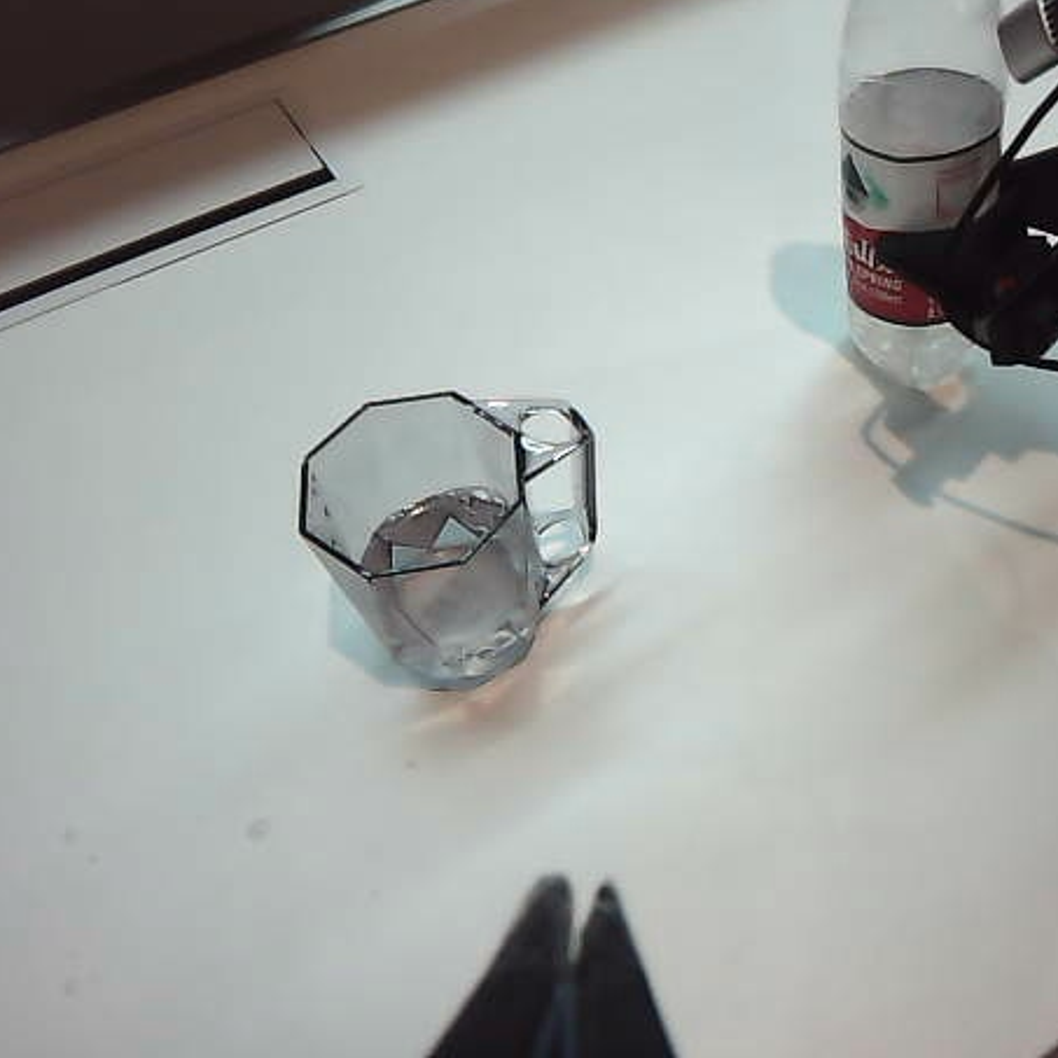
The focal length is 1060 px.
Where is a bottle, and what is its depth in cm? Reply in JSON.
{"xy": [921, 52], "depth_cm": 39.4}
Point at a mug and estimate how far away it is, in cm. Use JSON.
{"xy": [447, 507], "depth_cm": 44.5}
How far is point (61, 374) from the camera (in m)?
0.549
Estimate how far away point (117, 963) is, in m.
0.384
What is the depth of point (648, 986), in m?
0.375
